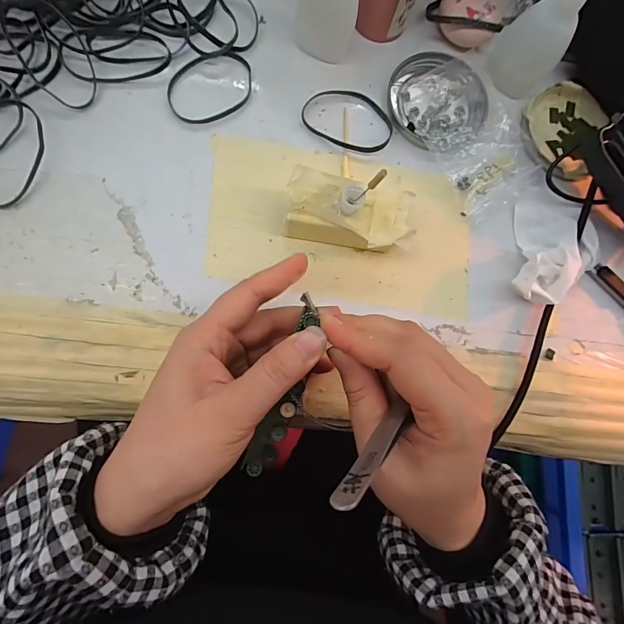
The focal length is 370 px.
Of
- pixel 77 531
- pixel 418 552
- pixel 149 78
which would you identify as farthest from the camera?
pixel 149 78

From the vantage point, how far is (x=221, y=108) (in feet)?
0.912

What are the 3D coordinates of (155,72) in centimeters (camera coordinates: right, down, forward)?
(-11.6, -17.7, 27.5)

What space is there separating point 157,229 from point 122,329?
73mm

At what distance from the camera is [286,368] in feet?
0.569

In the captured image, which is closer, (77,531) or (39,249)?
(77,531)

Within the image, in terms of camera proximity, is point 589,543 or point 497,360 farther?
point 589,543

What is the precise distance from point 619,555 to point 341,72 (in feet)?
1.916

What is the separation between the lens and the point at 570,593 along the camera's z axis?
0.792 ft

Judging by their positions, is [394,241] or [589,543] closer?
[394,241]

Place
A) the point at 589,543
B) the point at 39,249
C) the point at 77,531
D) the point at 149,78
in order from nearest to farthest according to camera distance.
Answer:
the point at 77,531
the point at 39,249
the point at 149,78
the point at 589,543

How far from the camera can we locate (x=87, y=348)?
239mm

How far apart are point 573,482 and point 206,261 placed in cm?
40.9

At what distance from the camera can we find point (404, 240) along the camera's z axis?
0.805 ft

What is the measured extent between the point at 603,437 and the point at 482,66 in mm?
299

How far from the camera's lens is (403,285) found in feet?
0.894

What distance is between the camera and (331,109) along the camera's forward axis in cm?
28.8

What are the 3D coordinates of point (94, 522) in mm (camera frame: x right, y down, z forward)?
(-95, 92, 162)

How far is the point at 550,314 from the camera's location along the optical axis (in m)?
0.273

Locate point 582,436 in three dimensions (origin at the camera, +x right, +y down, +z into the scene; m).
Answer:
(0.195, 0.090, 0.268)

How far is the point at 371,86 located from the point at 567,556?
0.469 metres

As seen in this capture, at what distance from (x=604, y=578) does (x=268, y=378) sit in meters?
0.508

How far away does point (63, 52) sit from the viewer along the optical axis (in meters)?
0.267
